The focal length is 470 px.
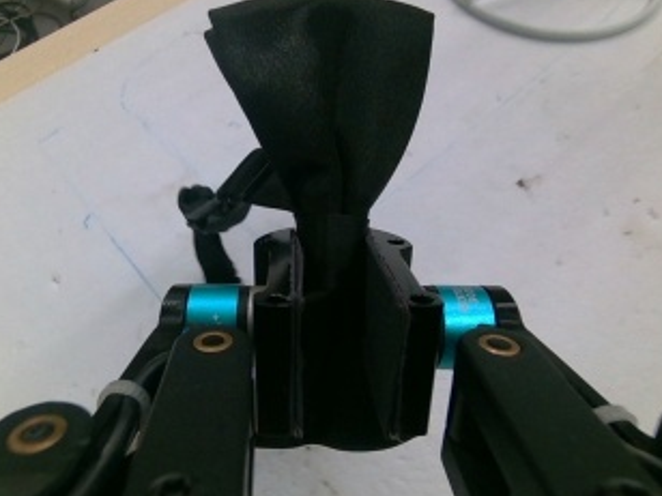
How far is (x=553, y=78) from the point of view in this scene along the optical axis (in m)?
0.274

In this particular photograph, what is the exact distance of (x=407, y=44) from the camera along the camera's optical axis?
3.07 inches

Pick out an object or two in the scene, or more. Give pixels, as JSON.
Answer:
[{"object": "black bow tie", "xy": [334, 119]}]

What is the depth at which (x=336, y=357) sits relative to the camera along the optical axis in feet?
0.281

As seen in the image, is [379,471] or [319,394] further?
[379,471]

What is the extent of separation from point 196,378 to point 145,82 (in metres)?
0.260

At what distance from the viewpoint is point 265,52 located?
74mm

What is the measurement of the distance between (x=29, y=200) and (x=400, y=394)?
0.233 m

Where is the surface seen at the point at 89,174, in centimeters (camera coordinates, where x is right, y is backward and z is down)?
(-13.1, -24.0, -4.0)

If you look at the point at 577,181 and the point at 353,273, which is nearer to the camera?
the point at 353,273

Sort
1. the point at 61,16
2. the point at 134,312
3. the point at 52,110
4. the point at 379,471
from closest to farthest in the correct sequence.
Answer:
the point at 379,471
the point at 134,312
the point at 52,110
the point at 61,16

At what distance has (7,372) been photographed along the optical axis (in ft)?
0.622

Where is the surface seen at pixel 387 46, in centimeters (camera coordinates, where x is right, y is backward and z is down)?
(0.9, -7.7, -3.3)

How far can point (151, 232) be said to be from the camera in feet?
0.733

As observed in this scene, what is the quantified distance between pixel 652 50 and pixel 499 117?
0.106 meters

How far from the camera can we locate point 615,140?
0.830ft

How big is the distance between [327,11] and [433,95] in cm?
20.7

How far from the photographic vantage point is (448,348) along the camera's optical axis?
3.26 inches
